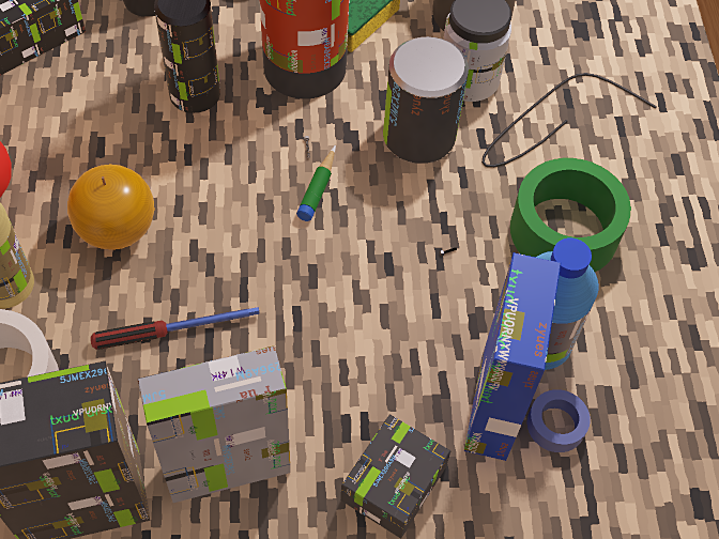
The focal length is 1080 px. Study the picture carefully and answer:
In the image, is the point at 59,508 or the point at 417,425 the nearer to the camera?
the point at 59,508

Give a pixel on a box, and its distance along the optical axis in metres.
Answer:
[218, 422], 0.779 metres

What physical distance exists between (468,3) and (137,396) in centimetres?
49.1

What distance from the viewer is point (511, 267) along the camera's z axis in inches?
31.94

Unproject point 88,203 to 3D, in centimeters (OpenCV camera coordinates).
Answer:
(-24.4, -5.9, 95.9)

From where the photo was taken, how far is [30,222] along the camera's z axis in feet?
3.369

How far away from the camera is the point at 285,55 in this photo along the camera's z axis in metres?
1.067

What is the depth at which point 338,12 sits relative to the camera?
3.388 feet

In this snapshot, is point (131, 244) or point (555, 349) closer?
point (555, 349)

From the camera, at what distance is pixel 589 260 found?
0.854 m

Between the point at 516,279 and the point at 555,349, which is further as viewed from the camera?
the point at 555,349

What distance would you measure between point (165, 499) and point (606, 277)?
0.453 metres

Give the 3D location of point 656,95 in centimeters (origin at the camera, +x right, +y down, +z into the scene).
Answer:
(31.0, -18.2, 113.7)

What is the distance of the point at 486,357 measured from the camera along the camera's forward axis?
2.907 feet

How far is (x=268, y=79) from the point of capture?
44.30 inches

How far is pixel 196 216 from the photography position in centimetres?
103.8

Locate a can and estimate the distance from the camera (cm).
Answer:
[188,52], 102.2 cm

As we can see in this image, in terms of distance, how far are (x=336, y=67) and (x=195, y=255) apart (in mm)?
248

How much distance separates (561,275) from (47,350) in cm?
43.2
